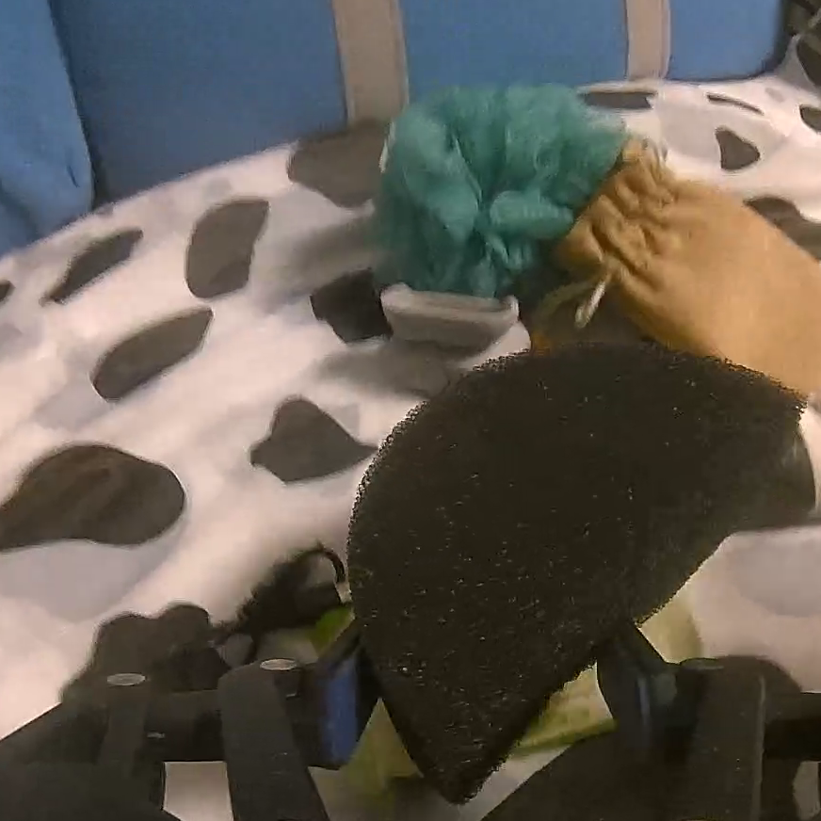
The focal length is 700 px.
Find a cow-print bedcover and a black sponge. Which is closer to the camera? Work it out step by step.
Cow-print bedcover: at (20, 495), depth: about 22.5 cm
Black sponge: at (533, 512), depth: about 12.1 cm
Comparison: 12.1 < 22.5
Closer: black sponge
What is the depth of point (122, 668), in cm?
19.4
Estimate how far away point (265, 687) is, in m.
0.091
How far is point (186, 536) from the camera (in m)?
0.229
